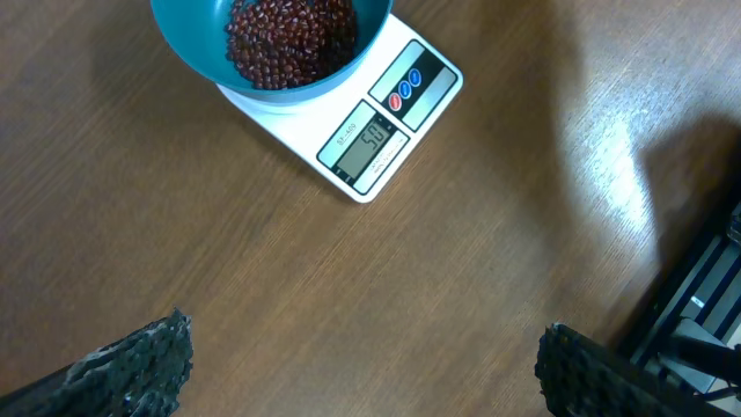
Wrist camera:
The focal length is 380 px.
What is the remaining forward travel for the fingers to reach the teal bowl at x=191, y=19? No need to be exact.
0.25m.
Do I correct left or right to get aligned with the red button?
Right.
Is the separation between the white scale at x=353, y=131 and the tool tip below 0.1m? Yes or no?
No.
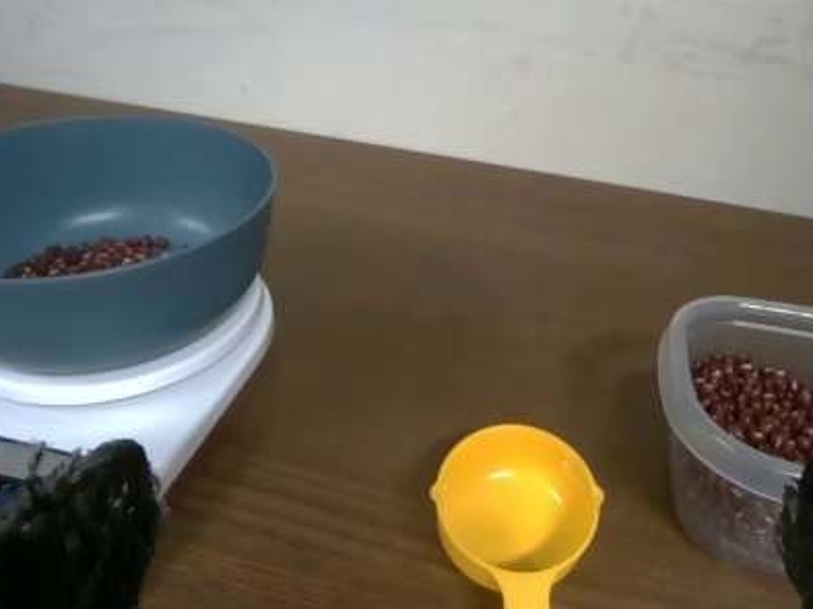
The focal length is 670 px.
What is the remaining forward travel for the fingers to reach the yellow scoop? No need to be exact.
0.15m.
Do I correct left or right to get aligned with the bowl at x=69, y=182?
Left.
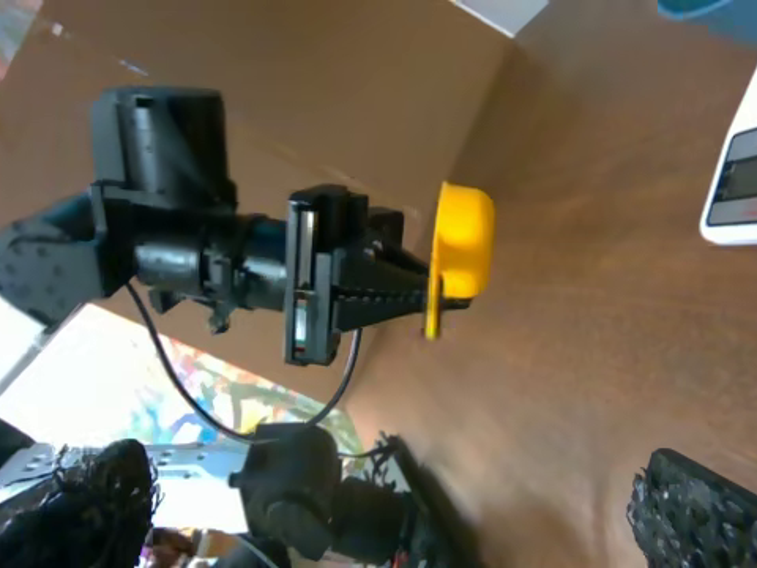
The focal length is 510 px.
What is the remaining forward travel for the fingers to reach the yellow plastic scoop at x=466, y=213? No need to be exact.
0.18m.
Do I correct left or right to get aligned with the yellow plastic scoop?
Right.
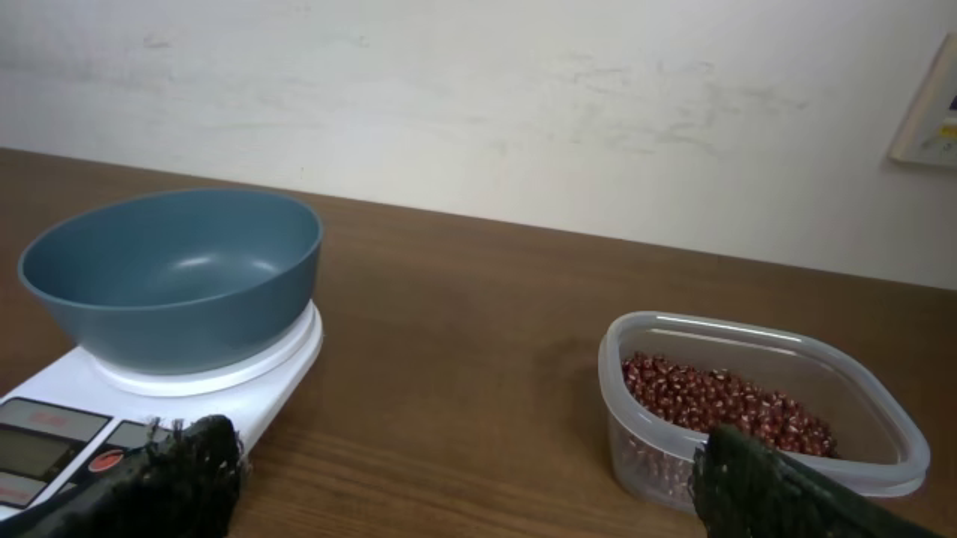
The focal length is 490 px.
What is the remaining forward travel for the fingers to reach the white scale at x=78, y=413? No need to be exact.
0.15m.
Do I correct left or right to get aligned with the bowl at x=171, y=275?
Left.
